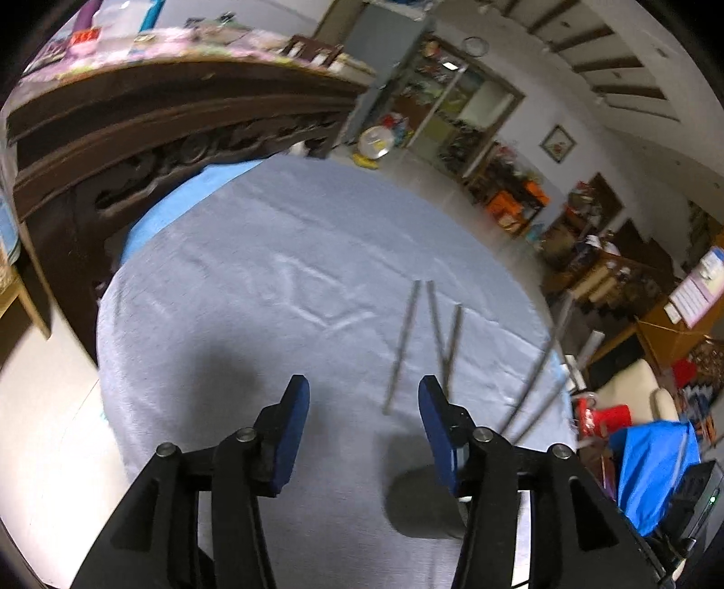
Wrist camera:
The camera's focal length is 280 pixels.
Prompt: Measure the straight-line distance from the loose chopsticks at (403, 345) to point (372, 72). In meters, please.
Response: 2.4

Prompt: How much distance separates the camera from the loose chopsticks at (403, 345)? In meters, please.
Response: 0.3

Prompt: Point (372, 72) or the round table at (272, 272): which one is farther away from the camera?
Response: point (372, 72)

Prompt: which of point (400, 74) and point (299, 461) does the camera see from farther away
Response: point (400, 74)

